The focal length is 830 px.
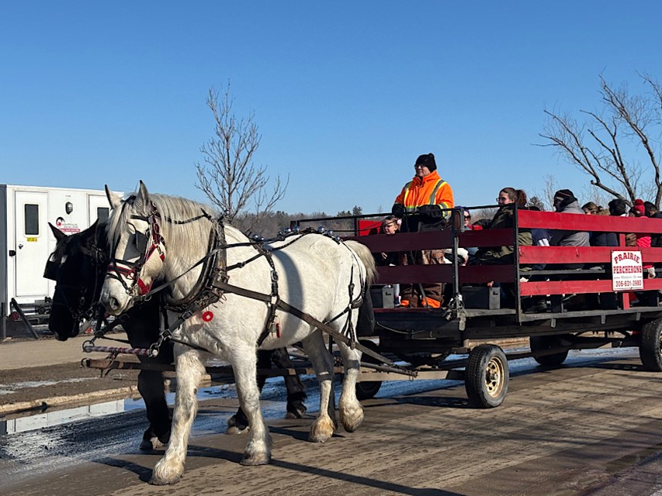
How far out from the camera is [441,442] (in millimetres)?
7375

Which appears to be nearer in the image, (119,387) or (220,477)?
(220,477)

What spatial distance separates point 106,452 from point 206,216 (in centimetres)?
244

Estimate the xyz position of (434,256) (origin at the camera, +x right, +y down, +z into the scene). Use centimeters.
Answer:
(118, 9, 947)

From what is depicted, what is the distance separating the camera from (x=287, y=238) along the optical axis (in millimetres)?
7911

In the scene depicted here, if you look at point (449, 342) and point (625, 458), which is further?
point (449, 342)

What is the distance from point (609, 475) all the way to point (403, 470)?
5.04ft

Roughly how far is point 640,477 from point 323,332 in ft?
9.92

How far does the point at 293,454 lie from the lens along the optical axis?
705 centimetres

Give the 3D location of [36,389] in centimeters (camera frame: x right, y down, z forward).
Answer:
(-394, 190, 1115)

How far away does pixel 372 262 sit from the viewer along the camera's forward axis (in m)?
8.61

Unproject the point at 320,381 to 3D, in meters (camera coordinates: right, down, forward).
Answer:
(-0.10, 1.28, 7.89)

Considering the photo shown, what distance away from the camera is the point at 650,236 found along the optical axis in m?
11.7

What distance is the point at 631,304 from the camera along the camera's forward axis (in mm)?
11585

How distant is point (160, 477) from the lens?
6.12 m

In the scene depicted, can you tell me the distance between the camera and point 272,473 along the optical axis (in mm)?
6396

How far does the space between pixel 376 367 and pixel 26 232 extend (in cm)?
1270

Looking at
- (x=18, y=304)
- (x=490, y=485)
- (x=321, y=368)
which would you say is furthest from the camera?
(x=18, y=304)

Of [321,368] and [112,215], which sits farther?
[321,368]

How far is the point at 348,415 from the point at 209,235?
7.61 ft

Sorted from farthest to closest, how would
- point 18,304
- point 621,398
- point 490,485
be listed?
1. point 18,304
2. point 621,398
3. point 490,485

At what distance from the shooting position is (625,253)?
1063 centimetres

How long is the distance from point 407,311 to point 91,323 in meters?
3.25
